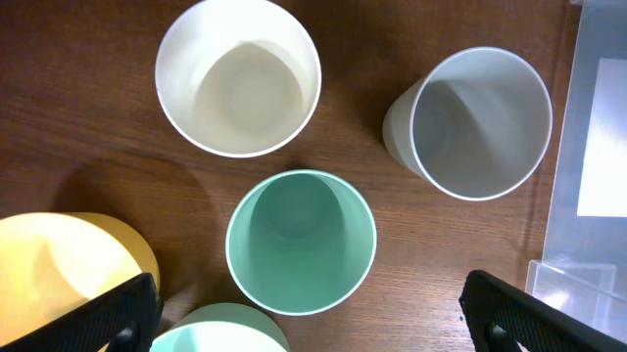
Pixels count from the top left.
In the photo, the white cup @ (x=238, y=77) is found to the left of the gripper.
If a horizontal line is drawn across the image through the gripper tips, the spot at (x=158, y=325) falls below it.
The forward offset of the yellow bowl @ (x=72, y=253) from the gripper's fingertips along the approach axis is 116 millimeters.
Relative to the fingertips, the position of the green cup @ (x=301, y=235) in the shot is higher.
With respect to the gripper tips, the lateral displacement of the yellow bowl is 181 millimeters left.
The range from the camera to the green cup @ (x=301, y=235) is 246 millimeters.
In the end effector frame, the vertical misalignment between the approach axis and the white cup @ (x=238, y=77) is 36 millimeters up.
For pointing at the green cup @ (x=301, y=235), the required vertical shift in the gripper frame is down.
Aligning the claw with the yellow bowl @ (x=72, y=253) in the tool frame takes 181 millimeters left and 84 millimeters down.
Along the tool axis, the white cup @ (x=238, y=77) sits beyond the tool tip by 165 millimeters.
